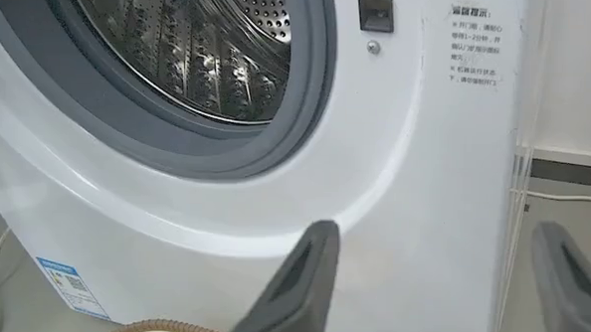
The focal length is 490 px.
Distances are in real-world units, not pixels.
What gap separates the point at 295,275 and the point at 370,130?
0.282 meters

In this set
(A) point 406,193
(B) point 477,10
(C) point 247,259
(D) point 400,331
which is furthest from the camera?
(C) point 247,259

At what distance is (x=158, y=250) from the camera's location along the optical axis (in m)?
0.575

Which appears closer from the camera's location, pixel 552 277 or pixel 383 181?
pixel 552 277

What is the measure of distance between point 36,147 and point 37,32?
0.416 ft

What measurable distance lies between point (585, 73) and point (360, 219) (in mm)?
566

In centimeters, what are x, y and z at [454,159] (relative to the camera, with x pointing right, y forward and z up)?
(10.7, 32.3, 0.6)

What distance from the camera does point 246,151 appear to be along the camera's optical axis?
443 mm

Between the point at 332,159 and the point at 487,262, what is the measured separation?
0.150 m

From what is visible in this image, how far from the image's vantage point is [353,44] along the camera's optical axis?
0.339 m

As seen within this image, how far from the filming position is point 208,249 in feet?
1.744

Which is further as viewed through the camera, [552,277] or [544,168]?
[544,168]

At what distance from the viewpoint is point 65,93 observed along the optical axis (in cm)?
52.3

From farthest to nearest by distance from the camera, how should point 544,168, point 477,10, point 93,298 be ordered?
1. point 544,168
2. point 93,298
3. point 477,10

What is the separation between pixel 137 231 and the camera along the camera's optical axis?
1.871ft

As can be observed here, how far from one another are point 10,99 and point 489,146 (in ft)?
1.583

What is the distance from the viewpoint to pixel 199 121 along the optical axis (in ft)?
1.858

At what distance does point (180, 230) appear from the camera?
0.556m

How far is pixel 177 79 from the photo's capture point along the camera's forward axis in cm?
61.4

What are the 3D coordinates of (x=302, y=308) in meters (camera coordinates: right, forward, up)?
(0.001, 0.085, -0.025)

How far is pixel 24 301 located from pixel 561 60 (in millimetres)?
951

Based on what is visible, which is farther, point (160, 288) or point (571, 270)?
point (160, 288)

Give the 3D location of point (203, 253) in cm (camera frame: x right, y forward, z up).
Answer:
(-9.3, 53.5, -9.2)
